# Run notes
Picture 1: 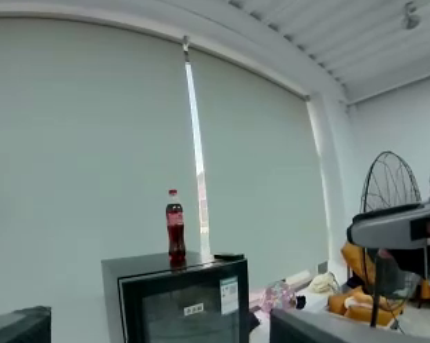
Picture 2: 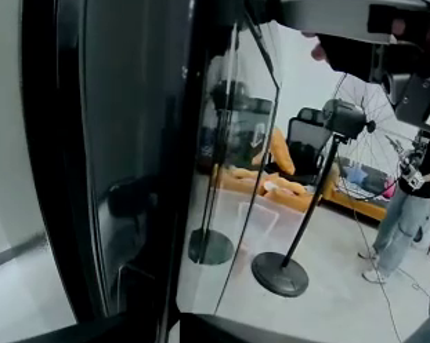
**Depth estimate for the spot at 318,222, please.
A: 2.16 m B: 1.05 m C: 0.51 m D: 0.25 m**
A

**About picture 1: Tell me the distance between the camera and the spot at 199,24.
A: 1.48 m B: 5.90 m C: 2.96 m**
A

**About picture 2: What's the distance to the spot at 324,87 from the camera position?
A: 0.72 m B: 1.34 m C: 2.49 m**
C

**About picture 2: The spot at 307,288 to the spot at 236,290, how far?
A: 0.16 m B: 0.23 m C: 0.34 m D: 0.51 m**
D

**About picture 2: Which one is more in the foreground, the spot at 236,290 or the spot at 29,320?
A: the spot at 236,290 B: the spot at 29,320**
B

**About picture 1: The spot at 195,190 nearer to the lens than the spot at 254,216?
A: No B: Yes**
B

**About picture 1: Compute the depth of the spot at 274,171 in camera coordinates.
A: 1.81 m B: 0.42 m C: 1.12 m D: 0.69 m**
A

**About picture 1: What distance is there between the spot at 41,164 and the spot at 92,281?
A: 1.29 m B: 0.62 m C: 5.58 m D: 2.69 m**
B

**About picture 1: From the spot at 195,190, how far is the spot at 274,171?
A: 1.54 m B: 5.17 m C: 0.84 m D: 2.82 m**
C

